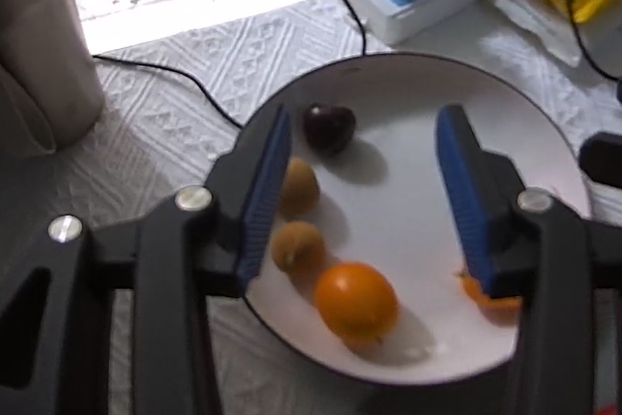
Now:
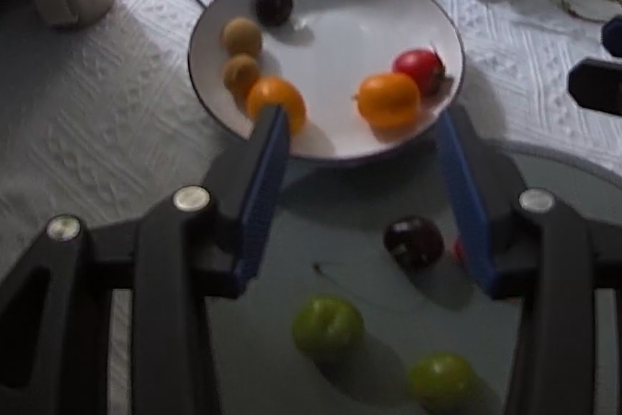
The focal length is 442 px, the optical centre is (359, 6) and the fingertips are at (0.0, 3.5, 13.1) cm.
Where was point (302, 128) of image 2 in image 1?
[394, 323]
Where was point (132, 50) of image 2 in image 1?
[136, 187]
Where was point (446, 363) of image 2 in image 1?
out of view
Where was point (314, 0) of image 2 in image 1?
[380, 109]
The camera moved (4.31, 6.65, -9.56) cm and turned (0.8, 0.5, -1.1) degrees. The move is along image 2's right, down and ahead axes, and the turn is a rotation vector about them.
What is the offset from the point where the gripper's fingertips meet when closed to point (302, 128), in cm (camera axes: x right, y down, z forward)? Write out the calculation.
Same point in image 1: (394, 323)
Lens distortion: too large to triangulate
Estimated depth ~ 24.7 cm
Right of the camera ~ -3.3 cm
Down from the camera ~ 7.0 cm
Offset = (right, down, depth) - fingertips = (-3.3, 7.0, 24.7) - (0.0, 3.5, 13.1) = (-3.3, 3.5, 11.6) cm
Would the fingertips close on that exact spot? no
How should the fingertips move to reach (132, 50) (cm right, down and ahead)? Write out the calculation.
Same point in image 1: (136, 187)
Lens distortion: too large to triangulate
Estimated depth ~ 29.5 cm
Right of the camera ~ -16.7 cm
Down from the camera ~ 3.2 cm
Offset = (right, down, depth) - fingertips = (-16.7, 3.2, 29.5) - (0.0, 3.5, 13.1) = (-16.7, -0.3, 16.4) cm
Would the fingertips close on that exact spot? no
